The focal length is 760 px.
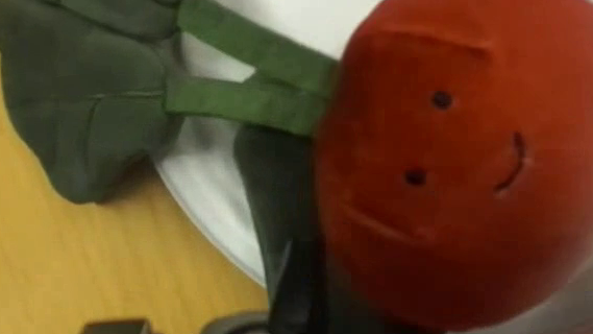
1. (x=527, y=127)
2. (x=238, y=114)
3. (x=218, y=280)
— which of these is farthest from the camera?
(x=218, y=280)

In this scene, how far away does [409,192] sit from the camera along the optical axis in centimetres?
14.4

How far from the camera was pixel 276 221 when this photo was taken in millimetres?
199

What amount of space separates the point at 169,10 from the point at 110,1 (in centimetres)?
1.7

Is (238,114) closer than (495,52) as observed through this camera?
No

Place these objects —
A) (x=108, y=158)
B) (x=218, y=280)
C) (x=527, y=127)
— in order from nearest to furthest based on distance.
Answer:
(x=527, y=127), (x=108, y=158), (x=218, y=280)

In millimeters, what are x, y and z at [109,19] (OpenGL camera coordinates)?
(-45, 37, -200)

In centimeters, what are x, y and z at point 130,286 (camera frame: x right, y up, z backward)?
(-5.6, -4.1, -27.3)

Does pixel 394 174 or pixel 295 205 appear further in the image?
pixel 295 205

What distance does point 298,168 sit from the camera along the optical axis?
19.2 centimetres

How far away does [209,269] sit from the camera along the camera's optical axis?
0.260 meters

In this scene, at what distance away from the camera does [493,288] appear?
5.82 inches

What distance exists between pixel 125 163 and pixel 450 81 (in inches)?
4.17

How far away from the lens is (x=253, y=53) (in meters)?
0.180

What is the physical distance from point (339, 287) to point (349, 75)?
5.2 cm

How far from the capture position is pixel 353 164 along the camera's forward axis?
15.1 cm

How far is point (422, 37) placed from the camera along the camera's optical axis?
0.146 m

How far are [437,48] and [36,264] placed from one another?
0.627 ft

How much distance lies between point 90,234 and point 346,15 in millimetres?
122

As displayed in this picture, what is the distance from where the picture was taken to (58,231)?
275 millimetres

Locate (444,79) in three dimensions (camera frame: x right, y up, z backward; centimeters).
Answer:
(2.8, 1.6, -14.1)

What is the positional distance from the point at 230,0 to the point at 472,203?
10.4cm

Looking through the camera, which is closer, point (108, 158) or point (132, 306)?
point (108, 158)
